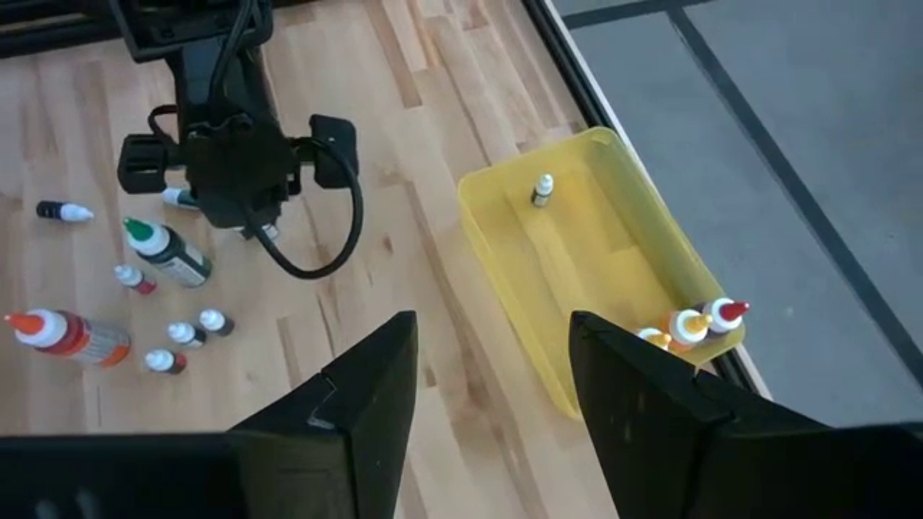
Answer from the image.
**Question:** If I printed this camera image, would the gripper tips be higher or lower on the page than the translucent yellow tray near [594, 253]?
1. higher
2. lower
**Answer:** 2

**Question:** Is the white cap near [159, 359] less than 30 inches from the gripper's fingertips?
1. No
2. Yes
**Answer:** 2

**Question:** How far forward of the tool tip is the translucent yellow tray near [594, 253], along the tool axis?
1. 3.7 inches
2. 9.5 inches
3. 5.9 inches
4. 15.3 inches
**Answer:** 4

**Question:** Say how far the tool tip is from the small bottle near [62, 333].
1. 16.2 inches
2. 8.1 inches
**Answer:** 1

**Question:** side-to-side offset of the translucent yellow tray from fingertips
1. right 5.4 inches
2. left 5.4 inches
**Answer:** 1

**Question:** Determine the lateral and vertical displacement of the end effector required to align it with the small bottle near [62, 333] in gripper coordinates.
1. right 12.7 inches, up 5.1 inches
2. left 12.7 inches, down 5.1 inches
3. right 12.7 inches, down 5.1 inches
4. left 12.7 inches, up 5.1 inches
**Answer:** 2

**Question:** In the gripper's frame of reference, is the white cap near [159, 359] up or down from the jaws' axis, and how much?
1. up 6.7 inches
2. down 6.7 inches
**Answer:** 2

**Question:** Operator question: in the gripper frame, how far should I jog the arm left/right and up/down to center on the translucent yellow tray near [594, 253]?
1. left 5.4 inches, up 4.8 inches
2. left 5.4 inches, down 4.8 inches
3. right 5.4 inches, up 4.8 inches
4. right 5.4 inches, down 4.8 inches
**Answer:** 4

